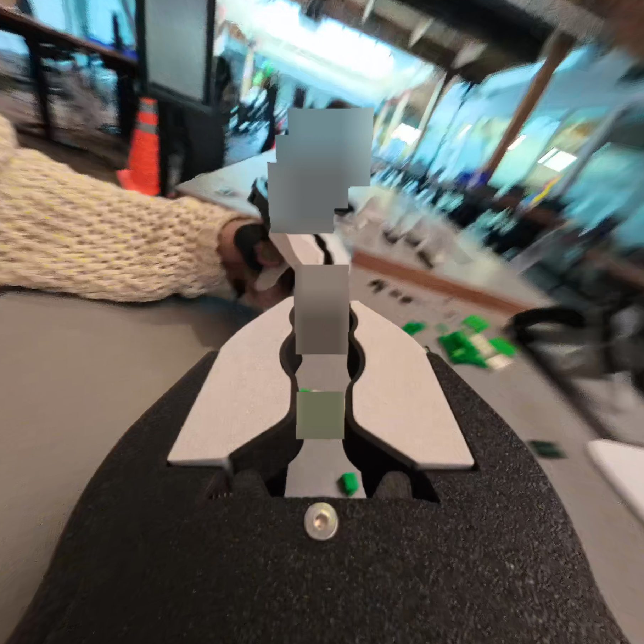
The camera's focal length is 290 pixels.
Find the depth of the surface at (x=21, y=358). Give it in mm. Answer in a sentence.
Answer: It's 185 millimeters away.
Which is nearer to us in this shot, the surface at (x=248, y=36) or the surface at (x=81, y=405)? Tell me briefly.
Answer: Should be the surface at (x=81, y=405).
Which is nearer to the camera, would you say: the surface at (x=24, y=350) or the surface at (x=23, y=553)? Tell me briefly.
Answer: Closer: the surface at (x=23, y=553)
